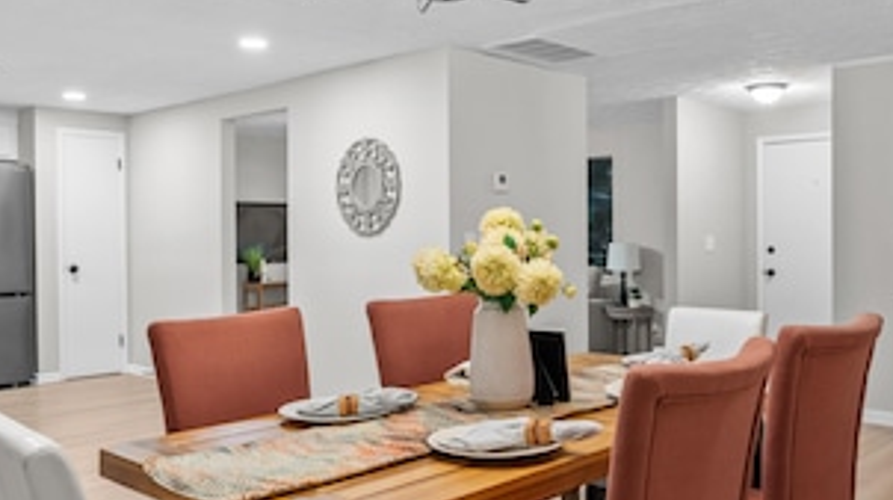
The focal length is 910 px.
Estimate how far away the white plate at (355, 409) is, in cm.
228.4
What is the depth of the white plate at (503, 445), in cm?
186.6
